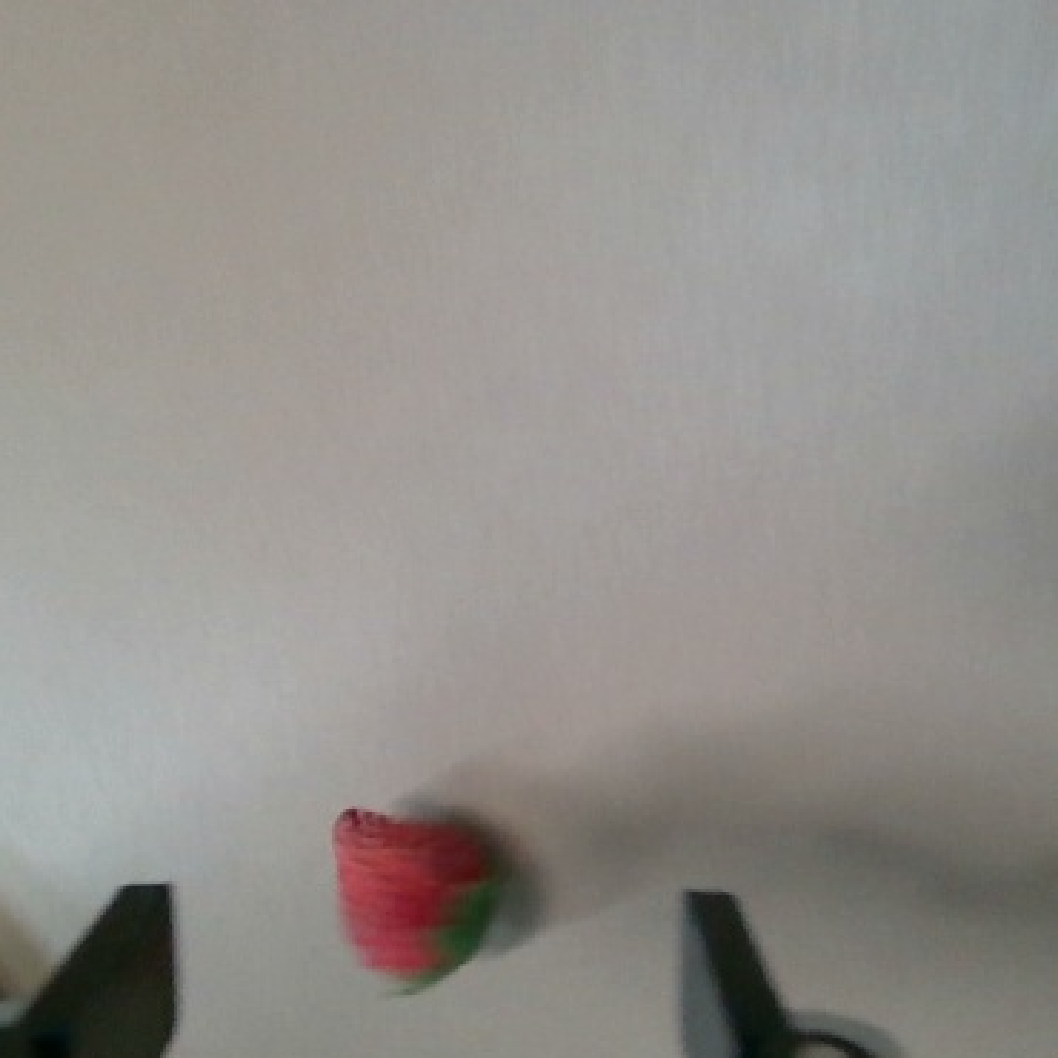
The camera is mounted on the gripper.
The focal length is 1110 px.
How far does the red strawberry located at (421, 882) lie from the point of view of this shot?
8.7 inches from the camera.
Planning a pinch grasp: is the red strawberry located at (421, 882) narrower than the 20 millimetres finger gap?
no
